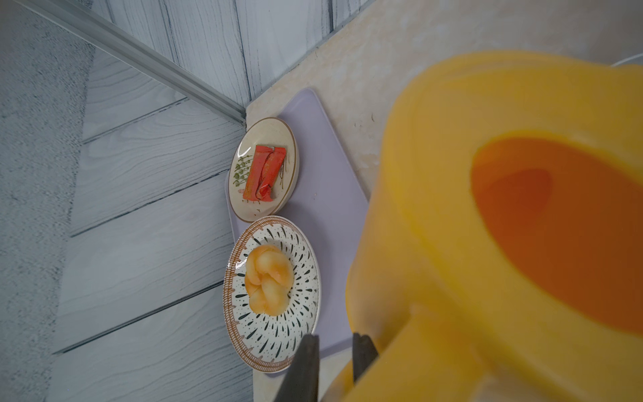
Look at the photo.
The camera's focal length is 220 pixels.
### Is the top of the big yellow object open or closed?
The top of the yellow object is open.

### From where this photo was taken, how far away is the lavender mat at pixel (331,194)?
~32.2cm.

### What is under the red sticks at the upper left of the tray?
A small plate

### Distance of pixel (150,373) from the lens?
~33.9cm.

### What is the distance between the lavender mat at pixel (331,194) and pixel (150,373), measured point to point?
~37.2cm.

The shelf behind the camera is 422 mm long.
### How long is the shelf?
422 mm

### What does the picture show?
A gripper's view of a large yellow container beside two patterned plates of food-like items on a lavender tray or mat.

